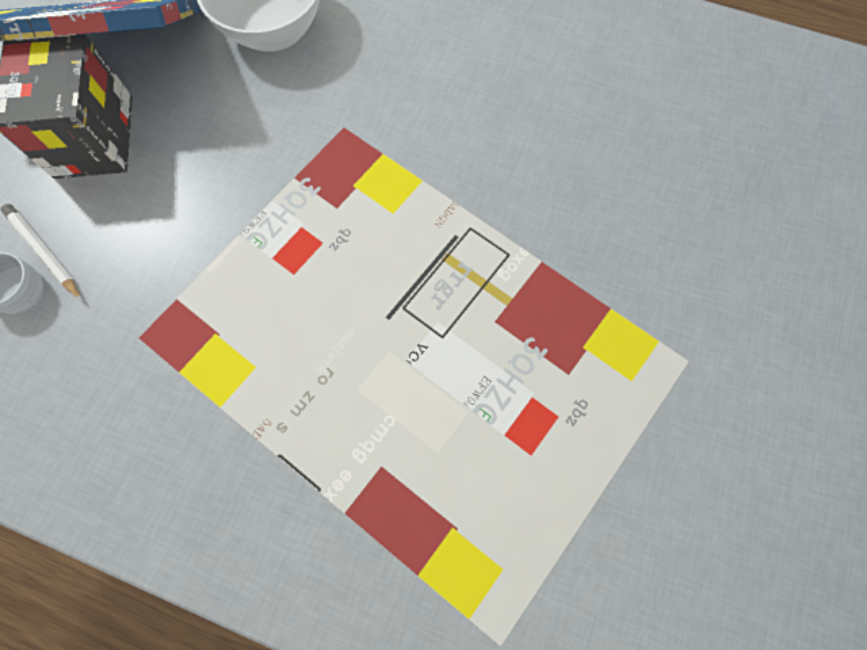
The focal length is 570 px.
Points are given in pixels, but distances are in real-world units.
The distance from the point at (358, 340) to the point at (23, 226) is 9.8 in.
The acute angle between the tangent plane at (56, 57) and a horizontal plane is 0°.
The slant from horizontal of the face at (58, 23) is 52°.
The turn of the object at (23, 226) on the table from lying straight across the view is 46°.
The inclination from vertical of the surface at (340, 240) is 90°.
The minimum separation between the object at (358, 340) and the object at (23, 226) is 1.8 in.
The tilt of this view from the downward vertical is 18°.
